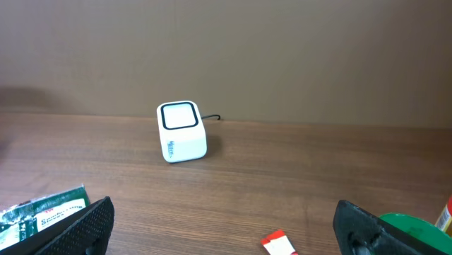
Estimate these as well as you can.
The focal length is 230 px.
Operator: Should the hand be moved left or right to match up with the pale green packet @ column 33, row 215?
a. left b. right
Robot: a.
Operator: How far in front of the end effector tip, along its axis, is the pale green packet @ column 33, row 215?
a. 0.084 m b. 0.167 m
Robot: b.
